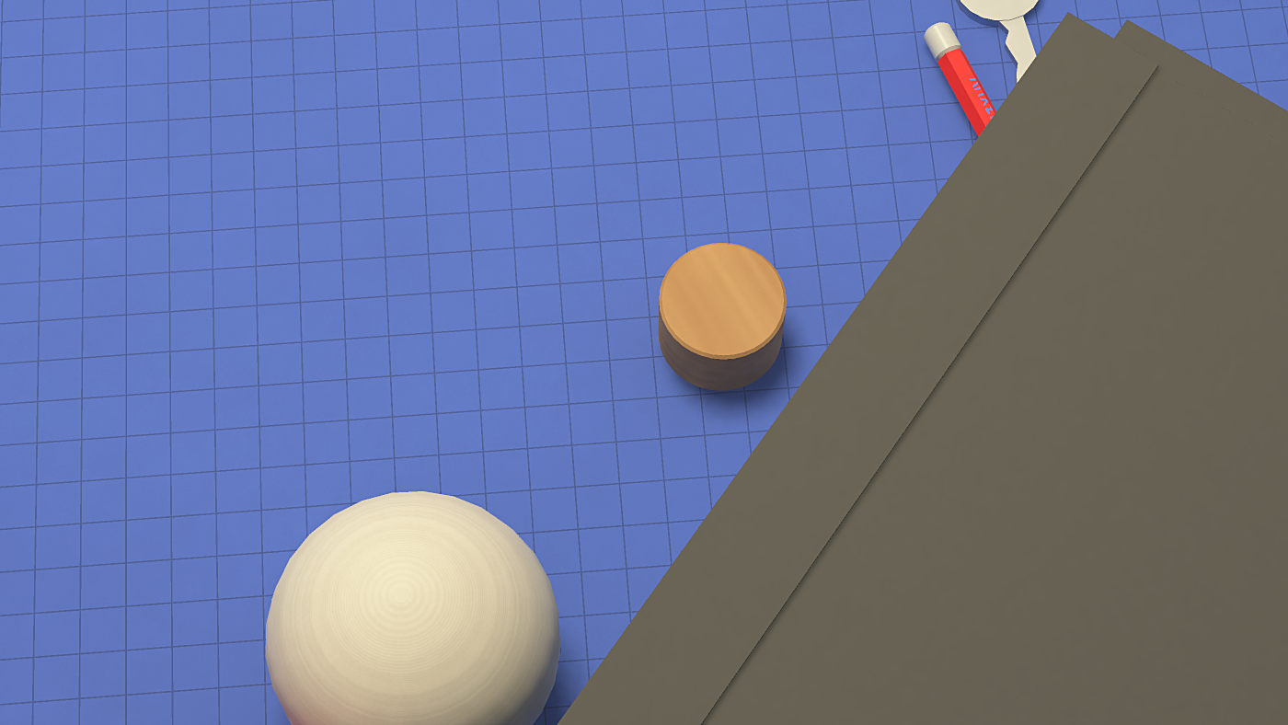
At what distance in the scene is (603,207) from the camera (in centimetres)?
64.2

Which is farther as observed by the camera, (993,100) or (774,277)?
(993,100)

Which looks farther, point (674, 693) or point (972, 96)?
point (972, 96)

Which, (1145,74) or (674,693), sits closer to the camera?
(674,693)

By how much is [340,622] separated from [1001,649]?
28.4 centimetres

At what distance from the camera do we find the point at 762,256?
2.013ft

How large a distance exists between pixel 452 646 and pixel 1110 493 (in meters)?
0.275

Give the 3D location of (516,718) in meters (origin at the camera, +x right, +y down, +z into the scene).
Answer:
(-0.028, 0.078, 0.546)

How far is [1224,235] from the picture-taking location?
289 millimetres

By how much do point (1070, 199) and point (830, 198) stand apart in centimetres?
35.3

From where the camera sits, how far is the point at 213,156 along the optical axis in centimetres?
64.7

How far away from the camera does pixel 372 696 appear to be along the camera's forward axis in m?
0.531

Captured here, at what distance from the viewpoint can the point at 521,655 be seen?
0.541 metres

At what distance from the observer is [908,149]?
649 millimetres

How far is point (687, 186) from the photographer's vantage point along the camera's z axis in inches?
25.38

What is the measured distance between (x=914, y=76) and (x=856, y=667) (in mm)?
406

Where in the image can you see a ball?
[413,619]

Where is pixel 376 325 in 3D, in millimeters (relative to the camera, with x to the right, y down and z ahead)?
(-68, -9, 629)
